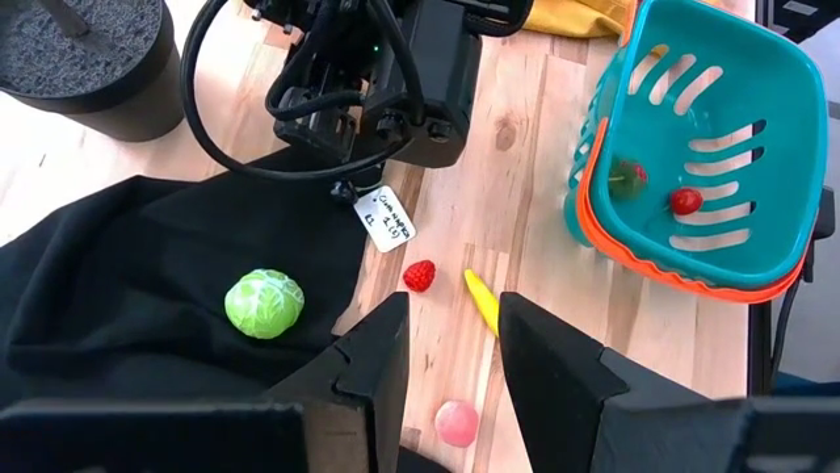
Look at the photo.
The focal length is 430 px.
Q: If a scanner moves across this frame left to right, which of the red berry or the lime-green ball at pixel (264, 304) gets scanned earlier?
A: the lime-green ball
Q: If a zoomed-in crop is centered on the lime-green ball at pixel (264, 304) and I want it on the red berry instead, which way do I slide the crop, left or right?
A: right
